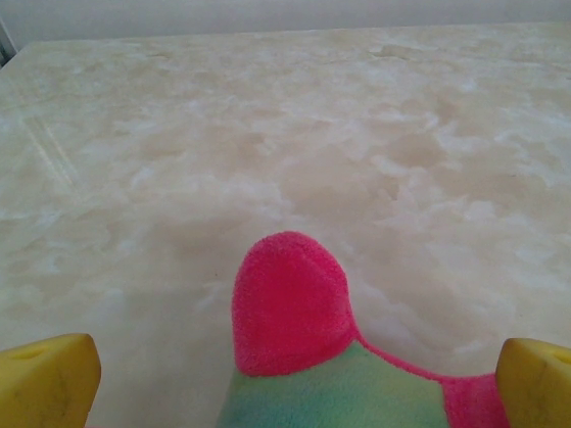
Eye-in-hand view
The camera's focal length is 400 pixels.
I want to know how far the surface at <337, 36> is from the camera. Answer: The depth is 38.8 centimeters.
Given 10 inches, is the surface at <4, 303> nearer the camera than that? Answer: yes
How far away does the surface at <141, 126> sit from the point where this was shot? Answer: 29.8 centimeters or so.
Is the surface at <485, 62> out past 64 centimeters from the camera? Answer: no
